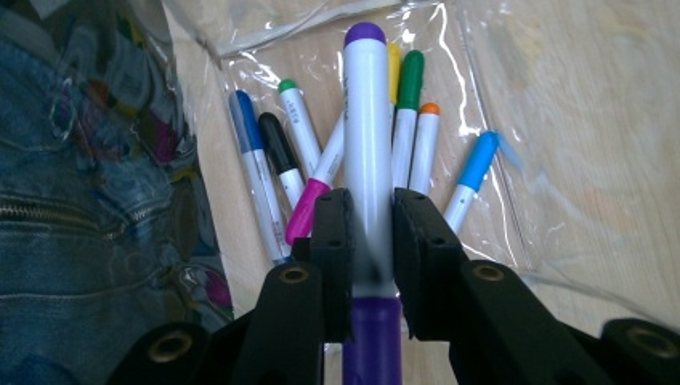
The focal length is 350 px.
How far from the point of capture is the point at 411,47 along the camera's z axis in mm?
271

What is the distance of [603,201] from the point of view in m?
0.28

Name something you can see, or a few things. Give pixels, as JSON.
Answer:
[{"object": "purple-capped marker", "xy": [368, 121]}]

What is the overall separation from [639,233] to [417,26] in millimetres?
241

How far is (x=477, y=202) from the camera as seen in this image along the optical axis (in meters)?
0.27

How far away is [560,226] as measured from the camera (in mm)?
274

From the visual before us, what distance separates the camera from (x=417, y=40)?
27.1 cm

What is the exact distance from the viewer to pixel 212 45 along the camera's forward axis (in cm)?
26.5

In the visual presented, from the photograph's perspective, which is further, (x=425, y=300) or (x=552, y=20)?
(x=552, y=20)

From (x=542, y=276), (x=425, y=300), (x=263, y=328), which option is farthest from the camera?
(x=542, y=276)

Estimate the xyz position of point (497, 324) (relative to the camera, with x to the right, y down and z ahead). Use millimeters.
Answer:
(26, 22, 58)

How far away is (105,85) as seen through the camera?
0.29 m

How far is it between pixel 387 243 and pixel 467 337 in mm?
44

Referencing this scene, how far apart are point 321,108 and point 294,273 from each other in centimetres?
20.9

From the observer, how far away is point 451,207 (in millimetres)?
258

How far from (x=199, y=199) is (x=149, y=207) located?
0.05 m

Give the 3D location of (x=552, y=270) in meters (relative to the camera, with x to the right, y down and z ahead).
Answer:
(0.168, 0.062, 0.273)

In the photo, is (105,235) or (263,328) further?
(105,235)
